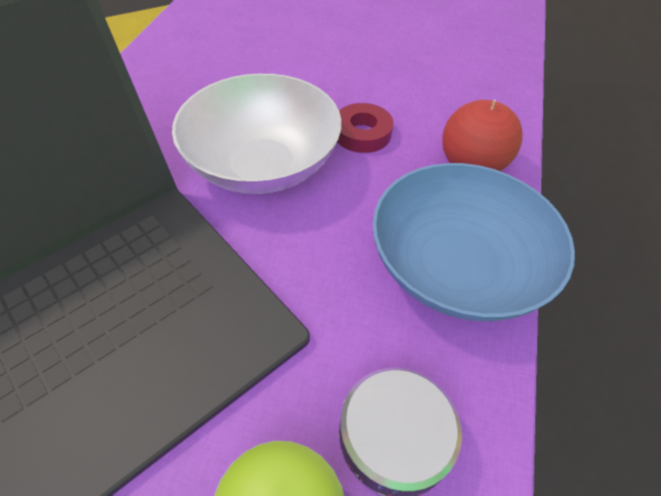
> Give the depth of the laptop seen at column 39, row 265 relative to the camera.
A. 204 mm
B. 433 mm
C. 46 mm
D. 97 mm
B
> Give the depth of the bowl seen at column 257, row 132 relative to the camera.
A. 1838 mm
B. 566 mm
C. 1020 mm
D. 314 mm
B
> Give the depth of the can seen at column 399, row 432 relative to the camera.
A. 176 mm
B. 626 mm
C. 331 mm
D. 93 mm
C
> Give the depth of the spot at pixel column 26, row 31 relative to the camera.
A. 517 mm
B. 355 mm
B
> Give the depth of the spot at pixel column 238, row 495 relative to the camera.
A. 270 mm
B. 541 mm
A
